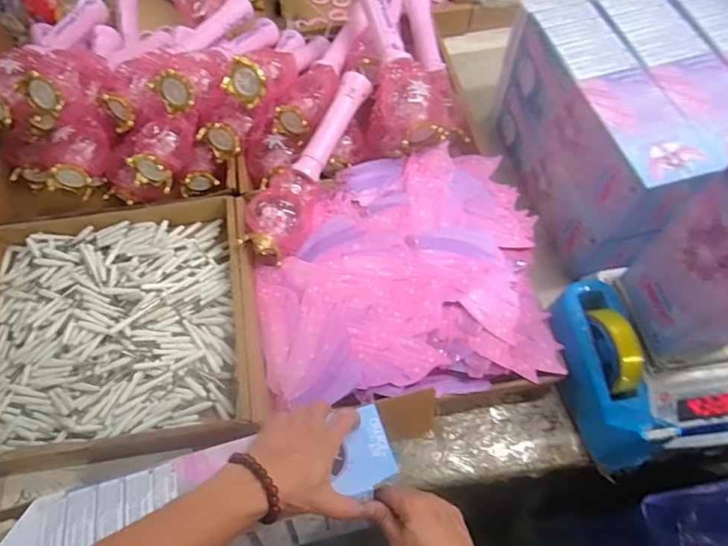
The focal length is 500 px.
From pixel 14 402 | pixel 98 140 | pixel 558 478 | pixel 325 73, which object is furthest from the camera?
pixel 558 478

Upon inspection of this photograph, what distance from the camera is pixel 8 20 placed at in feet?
2.975

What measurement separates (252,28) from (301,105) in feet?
0.663

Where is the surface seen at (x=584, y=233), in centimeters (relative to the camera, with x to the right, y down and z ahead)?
(28.9, -5.3, 69.3)

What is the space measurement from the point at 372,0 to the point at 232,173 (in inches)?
13.44

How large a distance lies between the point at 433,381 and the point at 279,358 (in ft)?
0.642

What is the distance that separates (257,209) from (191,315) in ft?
0.572

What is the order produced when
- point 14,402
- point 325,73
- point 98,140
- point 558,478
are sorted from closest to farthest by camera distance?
point 14,402 → point 98,140 → point 325,73 → point 558,478

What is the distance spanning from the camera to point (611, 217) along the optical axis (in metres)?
0.634

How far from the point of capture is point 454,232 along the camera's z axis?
69.4 cm

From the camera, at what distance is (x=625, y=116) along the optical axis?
24.36 inches

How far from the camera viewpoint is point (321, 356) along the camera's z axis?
631 millimetres

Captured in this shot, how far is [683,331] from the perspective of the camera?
22.26 inches

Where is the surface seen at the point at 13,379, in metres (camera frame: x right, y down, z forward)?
(-0.467, 0.142, 0.628)

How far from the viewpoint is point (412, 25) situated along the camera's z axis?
90.7 cm

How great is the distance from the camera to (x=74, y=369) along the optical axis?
0.638m

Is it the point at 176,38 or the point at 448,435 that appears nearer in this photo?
the point at 448,435

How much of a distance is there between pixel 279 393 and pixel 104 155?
16.97 inches

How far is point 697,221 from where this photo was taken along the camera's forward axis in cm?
52.2

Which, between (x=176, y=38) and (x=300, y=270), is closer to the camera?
(x=300, y=270)

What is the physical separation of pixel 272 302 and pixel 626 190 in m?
0.446

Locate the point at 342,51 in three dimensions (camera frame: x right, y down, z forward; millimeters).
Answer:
(-39, -372, 842)

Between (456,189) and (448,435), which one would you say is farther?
(456,189)
